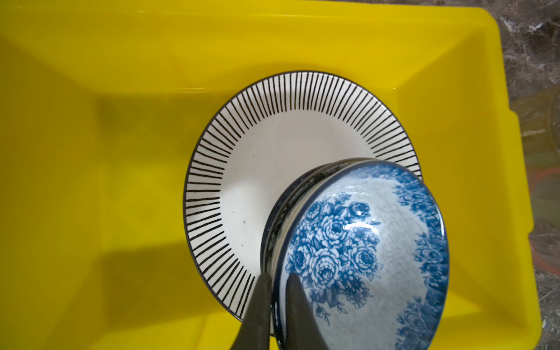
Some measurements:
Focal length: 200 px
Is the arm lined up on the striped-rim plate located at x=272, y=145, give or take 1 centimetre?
no
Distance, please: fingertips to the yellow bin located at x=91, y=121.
about 22.1 centimetres
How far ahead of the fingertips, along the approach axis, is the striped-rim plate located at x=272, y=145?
about 11.1 centimetres
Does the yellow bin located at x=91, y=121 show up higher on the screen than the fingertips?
yes
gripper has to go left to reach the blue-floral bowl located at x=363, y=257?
no
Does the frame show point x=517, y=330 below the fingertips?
yes
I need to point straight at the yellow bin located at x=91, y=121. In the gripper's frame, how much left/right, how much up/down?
17.4 centimetres to the left, 4.7 centimetres up
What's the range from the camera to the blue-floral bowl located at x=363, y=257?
about 13.4 centimetres
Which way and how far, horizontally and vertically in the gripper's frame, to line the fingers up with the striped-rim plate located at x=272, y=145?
0.3 centimetres to the left, 3.0 centimetres up
